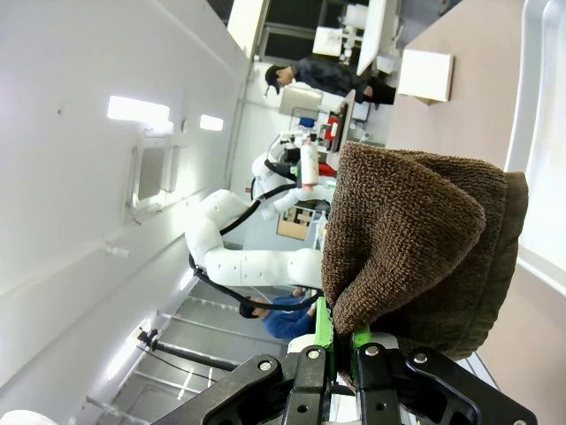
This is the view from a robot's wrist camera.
For this image, determine the depth of the cloth at [416, 256]. Round it. Tell me briefly. Answer: The depth of the cloth at [416, 256] is 0.1 meters.
For this image, determine the depth of the surface at [180, 234]. Round it. Tell me briefly. Answer: The depth of the surface at [180, 234] is 4.4 meters.
For this image, determine the depth of the surface at [162, 187]. Round it. Tell me briefly. Answer: The depth of the surface at [162, 187] is 3.5 meters.
For this image, determine the depth of the surface at [161, 26]. Round it. Tell me briefly. Answer: The depth of the surface at [161, 26] is 2.4 meters.
For this image, determine the depth of the surface at [267, 169]. Round it. Tell me briefly. Answer: The depth of the surface at [267, 169] is 1.1 meters.
For this image, determine the depth of the surface at [67, 85]. Round it. Tell me briefly. Answer: The depth of the surface at [67, 85] is 1.6 meters.
Is the camera more than 1.5 meters away from the surface at [57, 327]? Reply YES or NO. Answer: YES
